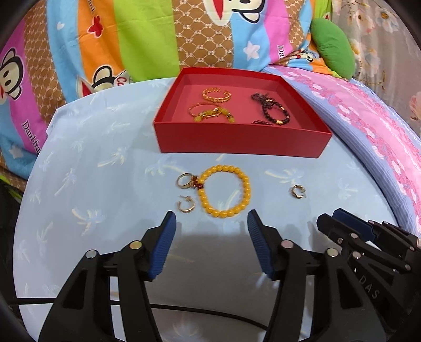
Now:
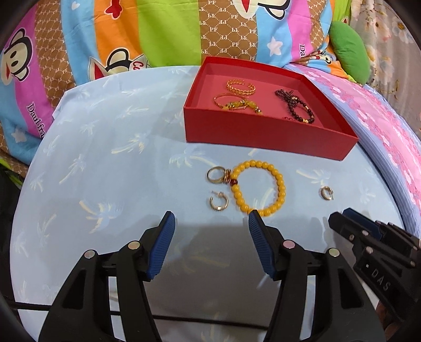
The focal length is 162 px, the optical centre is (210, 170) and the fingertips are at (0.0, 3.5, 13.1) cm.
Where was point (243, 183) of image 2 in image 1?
[209, 187]
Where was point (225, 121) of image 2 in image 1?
[195, 131]
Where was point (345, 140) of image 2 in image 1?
[320, 137]
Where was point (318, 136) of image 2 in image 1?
[290, 137]
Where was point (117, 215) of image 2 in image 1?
[103, 219]
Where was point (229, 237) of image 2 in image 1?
[195, 236]
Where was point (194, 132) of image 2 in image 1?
[166, 144]
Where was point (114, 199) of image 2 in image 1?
[100, 207]
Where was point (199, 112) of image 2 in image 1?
[169, 126]
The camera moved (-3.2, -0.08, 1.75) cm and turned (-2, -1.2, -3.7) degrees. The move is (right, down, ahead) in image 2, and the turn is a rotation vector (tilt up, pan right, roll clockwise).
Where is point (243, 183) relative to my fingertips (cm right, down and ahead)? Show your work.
Same point in image 1: (209, 187)
Lens distortion: small
Corrected for the turn = (209, 187) rotated by (2, 1.2, 3.7) degrees = (211, 181)
Parallax in x = 211 - 243 = -32 px
Pixels from centre = 211 - 210 = 1 px
Depth = (focal length * move right - pixels from centre * move ahead) / parallax = (162 * (-3.2) - 1 * 1.75) / (-32) = (-518.4 - 1.75) / (-32) = -520.15 / (-32) = 16.3 cm
Right of the camera = (x - centre x) * depth / focal length = (243 - 210) * 16.3 / 162 = 3.3 cm
Down from the camera = (y - centre y) * depth / focal length = (183 - 170) * 16.3 / 162 = 1.3 cm
Offset = (right, down, depth) - fingertips = (3.3, 1.3, 16.3) - (0.0, 3.5, 13.1) = (3.3, -2.2, 3.2) cm
Would the fingertips close on that exact spot? no
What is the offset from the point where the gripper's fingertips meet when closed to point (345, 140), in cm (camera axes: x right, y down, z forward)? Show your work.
Same point in image 1: (320, 137)
Lens distortion: too large to triangulate
Depth by eye ≈ 16.2 cm
Right of the camera ≈ 18.5 cm
Down from the camera ≈ -4.1 cm
Offset = (right, down, depth) - fingertips = (18.5, -4.1, 16.2) - (0.0, 3.5, 13.1) = (18.5, -7.6, 3.1) cm
Would the fingertips close on that exact spot? no
